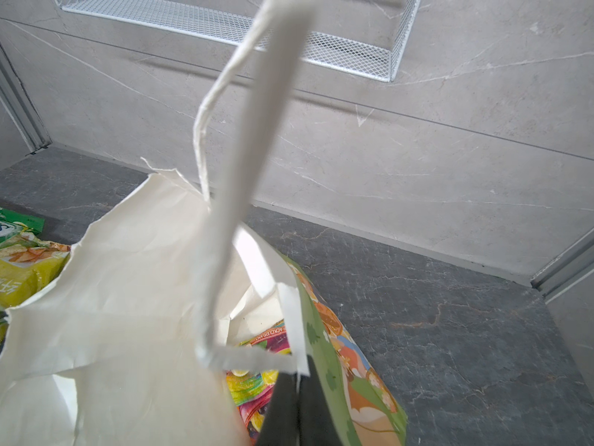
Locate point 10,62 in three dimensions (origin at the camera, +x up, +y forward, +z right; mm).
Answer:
(317, 527, -599)

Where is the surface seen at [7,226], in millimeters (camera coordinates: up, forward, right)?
(-4, 396, -456)

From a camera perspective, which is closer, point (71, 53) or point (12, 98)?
point (71, 53)

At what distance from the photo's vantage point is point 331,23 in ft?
1.143

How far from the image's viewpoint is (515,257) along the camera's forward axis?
1.626 feet

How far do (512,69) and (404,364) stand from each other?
1.322ft

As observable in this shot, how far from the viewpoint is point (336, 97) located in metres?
0.405

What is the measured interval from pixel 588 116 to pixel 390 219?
0.302m

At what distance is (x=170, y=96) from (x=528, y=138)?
61.0cm

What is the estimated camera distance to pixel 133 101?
0.507 metres

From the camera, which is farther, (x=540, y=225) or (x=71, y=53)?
(x=71, y=53)

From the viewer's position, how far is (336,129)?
435 mm

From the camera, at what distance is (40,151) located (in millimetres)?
578

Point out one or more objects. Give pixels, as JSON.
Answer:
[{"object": "white paper bag", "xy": [113, 309]}, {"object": "red-and-yellow packet", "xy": [252, 385]}]

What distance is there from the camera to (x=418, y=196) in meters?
0.470

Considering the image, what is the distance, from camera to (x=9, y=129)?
57.7cm

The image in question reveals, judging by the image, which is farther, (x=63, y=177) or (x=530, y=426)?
(x=63, y=177)

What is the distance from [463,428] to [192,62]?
0.645m
